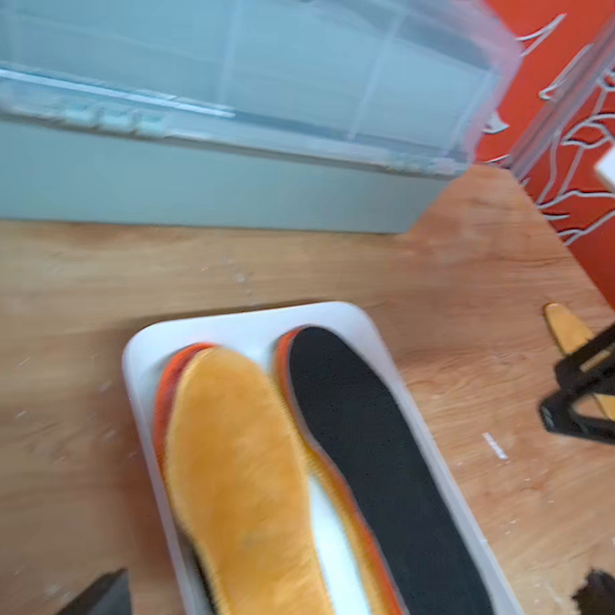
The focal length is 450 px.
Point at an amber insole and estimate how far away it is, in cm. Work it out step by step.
Pixel: (233, 464)
Opposite edges: (204, 569), (314, 541)
Span in pixels = sqrt((314 - 204)^2 + (569 - 541)^2) = 114 px
Real span: about 6.0 cm
Distance = focal length * real span / span in pixels = 450 * 6.0 / 114 = 23.7 cm
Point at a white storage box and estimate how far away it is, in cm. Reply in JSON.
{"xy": [233, 89], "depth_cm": 28.9}
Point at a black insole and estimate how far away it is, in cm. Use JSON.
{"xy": [349, 411], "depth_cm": 31.9}
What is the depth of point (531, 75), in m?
0.667
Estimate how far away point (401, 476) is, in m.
0.310
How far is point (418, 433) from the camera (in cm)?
34.0
